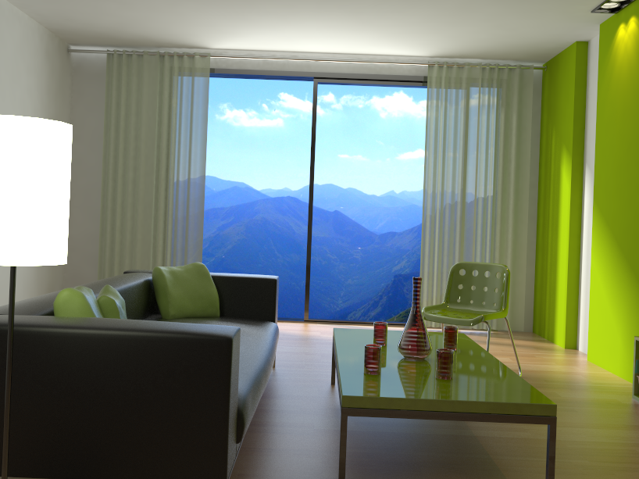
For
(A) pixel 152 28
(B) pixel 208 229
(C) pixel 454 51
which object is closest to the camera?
(A) pixel 152 28

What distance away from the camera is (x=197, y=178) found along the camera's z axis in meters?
6.71

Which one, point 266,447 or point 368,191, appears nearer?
point 266,447

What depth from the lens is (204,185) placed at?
6680 millimetres

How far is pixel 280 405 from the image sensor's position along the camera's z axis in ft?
12.4

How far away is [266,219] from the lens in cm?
1296

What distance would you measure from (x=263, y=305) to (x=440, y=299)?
107 inches

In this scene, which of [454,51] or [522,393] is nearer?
[522,393]

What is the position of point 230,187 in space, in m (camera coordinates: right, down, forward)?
(-1.65, -0.96, 12.84)

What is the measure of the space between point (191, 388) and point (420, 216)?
10.9 m

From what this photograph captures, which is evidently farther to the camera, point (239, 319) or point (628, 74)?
point (628, 74)

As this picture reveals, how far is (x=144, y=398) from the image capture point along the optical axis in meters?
2.20

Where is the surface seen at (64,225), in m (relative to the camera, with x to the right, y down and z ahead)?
(-0.72, -0.04, 1.94)

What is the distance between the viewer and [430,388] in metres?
2.80

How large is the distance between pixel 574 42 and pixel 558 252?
1.83 m

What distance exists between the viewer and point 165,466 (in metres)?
2.21

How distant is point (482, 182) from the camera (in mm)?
6694

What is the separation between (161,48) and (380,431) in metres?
4.71

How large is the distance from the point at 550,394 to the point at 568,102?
2899mm

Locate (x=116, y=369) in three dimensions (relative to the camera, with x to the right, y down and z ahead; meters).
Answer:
(-0.64, 0.41, 2.20)

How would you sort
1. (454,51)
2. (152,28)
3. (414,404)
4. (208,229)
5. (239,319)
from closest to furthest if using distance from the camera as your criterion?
(414,404), (239,319), (152,28), (454,51), (208,229)

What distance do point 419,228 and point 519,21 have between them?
762 cm

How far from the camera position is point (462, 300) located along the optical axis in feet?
16.2
